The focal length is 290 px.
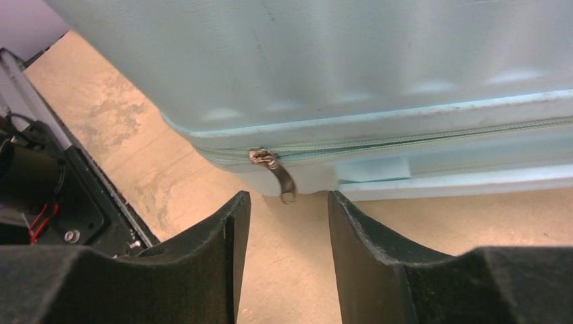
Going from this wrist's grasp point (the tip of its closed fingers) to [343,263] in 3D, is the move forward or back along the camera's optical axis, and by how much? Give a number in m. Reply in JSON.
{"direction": "back", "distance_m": 0.040}

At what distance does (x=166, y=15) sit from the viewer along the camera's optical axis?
89mm

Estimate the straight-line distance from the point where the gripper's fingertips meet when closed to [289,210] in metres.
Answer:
0.130

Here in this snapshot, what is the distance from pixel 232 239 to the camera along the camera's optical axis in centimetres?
10.5

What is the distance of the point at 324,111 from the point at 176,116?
2.79 inches

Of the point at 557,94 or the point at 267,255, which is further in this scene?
the point at 267,255

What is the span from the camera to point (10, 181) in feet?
0.913

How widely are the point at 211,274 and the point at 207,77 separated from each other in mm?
74

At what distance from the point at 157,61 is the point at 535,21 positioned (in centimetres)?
12.6

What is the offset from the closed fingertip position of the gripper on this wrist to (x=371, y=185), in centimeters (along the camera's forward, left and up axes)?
(2.8, -5.0, 0.4)

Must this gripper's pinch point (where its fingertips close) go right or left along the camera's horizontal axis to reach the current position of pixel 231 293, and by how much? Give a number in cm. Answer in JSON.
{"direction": "left", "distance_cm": 2.0}

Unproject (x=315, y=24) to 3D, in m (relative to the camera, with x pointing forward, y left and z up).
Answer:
(0.093, -0.008, 0.045)

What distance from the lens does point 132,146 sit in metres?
0.343

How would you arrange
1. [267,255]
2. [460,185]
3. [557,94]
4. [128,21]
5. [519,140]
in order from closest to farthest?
[128,21]
[557,94]
[519,140]
[460,185]
[267,255]

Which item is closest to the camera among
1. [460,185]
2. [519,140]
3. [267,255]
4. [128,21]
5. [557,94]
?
[128,21]

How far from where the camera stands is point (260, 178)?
19.0cm

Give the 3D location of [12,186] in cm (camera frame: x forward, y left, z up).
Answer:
(28.2, 27.2, -1.9)

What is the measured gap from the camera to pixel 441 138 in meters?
0.144

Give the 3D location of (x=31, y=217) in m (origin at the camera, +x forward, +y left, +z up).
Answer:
(0.320, 0.288, -0.056)

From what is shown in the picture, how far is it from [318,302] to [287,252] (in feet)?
0.160

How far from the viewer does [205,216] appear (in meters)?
0.292

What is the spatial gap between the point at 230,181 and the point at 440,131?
21.1cm

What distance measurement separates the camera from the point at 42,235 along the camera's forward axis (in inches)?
12.30

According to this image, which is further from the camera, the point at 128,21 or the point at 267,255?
the point at 267,255

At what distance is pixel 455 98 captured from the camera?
0.122 metres

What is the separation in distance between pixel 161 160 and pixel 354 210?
0.274 metres
